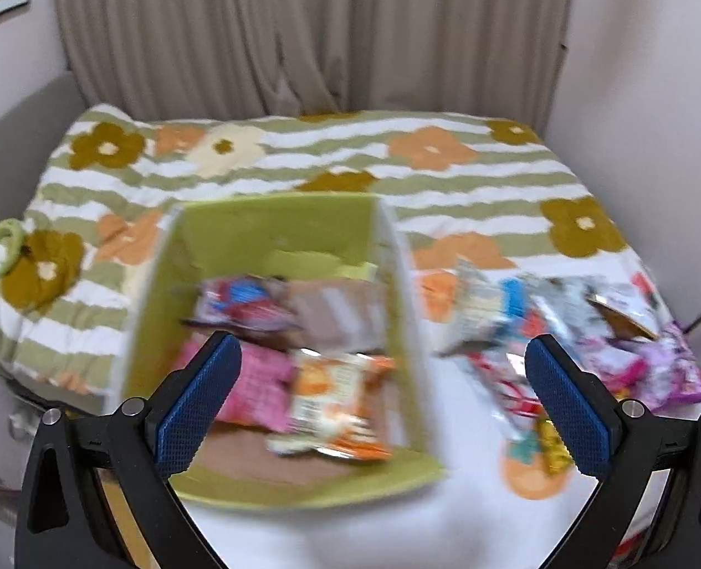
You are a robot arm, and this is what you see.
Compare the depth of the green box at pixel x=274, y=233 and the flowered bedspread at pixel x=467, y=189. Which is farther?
The flowered bedspread

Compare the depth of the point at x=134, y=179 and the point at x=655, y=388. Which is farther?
The point at x=134, y=179

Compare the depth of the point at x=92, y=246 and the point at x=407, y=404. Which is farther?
The point at x=92, y=246

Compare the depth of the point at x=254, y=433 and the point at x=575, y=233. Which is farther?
The point at x=575, y=233

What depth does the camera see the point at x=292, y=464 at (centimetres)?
30.7 centimeters

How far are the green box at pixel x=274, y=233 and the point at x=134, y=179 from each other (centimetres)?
85.1 centimeters

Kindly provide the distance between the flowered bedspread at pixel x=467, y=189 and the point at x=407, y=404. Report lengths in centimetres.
77.5 centimeters

